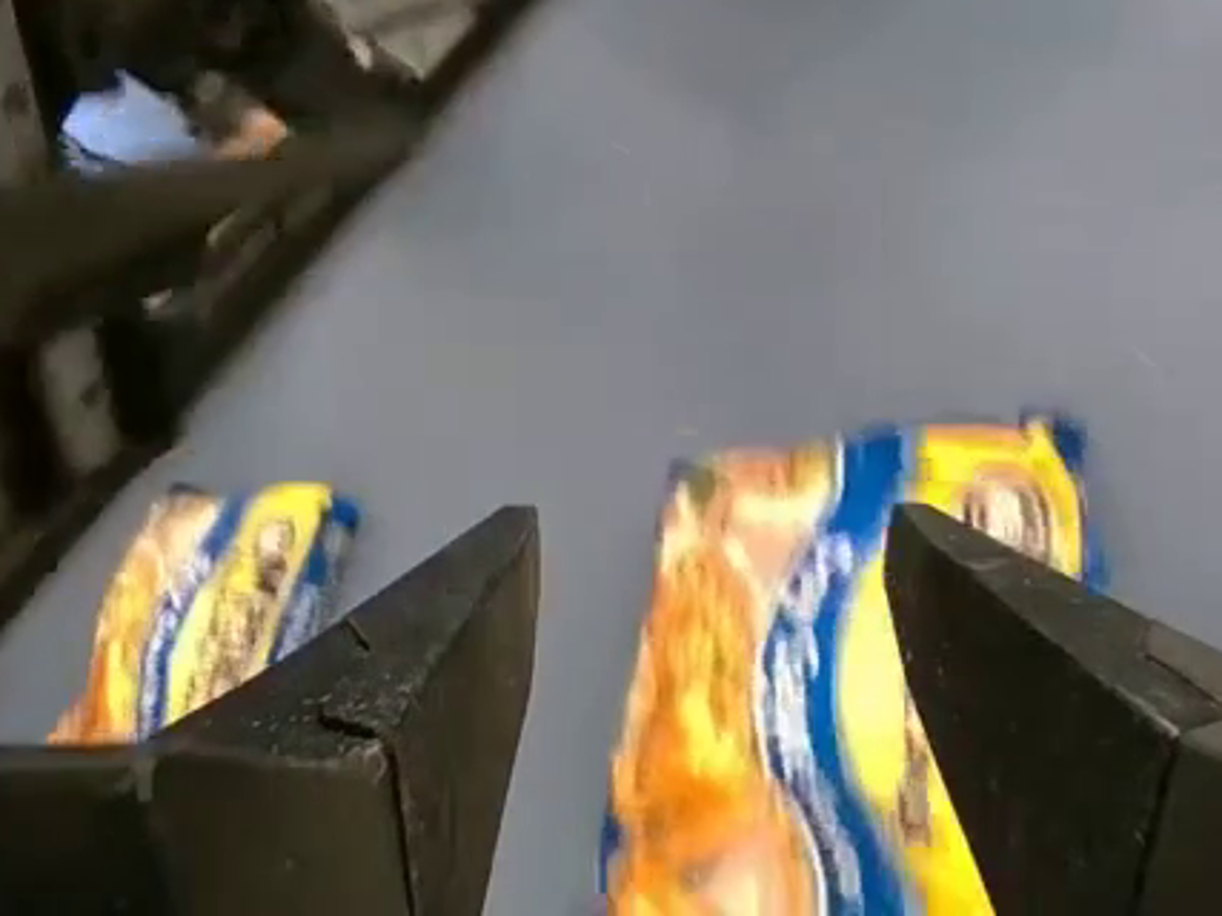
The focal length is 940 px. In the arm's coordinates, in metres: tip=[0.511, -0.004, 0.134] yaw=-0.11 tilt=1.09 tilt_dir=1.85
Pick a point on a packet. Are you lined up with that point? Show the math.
Packet: at (782, 817)
Spot straight below the gripper: (1049, 771)
Offset right in the picture ≈ -0.046 m
Offset up in the picture ≈ -0.009 m
Picture right, in the arm's axes = (cos(yaw), sin(yaw)) = (cos(-0.11), sin(-0.11)) = (0.994, -0.110)
Picture up, in the arm's axes = (-sin(yaw), cos(yaw)) = (0.110, 0.994)
Move = offset right * picture right + offset up * picture up = -0.046 * (0.994, -0.110) + (-0.009) * (0.110, 0.994) = (-0.047, -0.004) m
Target = tip + move = (0.511, -0.004) + (-0.047, -0.004) = (0.464, -0.008) m
Distance to move = sqrt((-0.047)^2 + (-0.004)^2) = 0.047 m
Lined up (within 0.02 m)? 0.047 >= 0.02, so no
